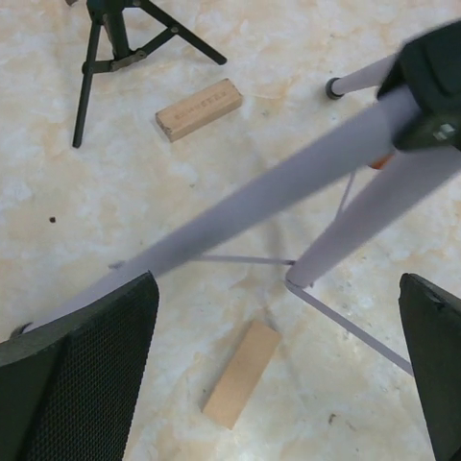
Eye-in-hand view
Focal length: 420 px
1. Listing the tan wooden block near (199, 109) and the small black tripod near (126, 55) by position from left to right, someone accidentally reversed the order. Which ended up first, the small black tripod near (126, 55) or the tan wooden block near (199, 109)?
The tan wooden block
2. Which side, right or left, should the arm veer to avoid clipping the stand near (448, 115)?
Left
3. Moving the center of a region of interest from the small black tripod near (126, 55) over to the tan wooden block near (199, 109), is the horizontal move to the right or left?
Right
